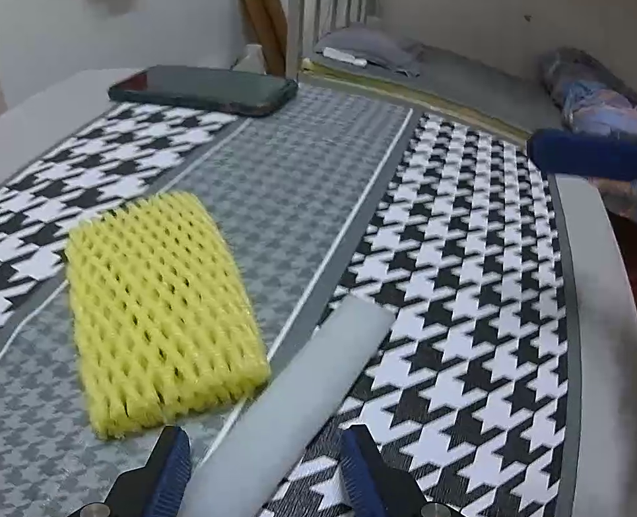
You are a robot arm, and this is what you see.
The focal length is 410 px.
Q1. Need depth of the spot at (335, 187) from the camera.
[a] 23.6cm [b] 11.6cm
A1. a

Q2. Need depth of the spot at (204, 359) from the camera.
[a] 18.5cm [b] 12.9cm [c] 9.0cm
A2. b

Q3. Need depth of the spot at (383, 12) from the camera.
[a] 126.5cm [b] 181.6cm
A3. b

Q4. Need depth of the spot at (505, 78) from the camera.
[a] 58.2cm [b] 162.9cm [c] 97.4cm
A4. b

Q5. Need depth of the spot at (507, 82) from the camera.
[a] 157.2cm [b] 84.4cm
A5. a

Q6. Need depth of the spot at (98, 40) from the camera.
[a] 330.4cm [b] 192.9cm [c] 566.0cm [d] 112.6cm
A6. d

